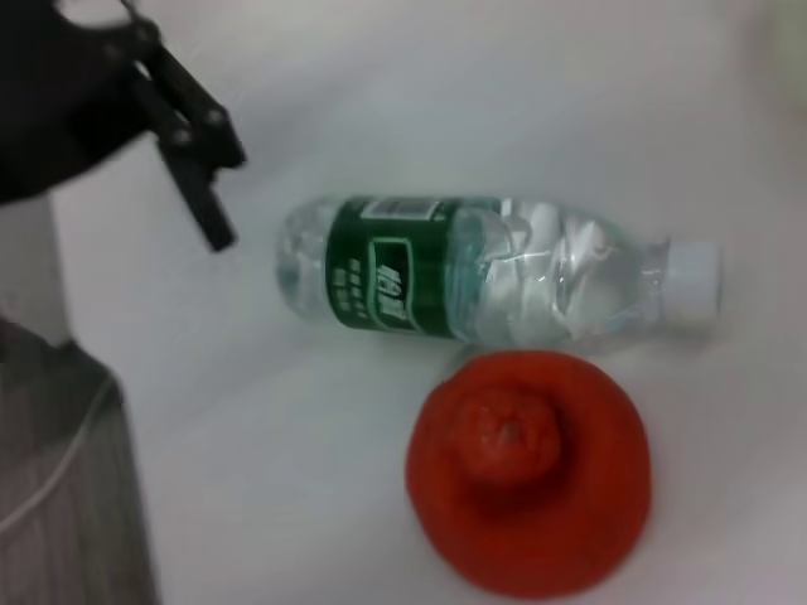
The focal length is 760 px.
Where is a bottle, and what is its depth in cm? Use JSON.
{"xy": [492, 271], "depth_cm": 28.1}
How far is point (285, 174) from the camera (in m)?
0.413
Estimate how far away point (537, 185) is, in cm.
34.9
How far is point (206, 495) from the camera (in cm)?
33.8
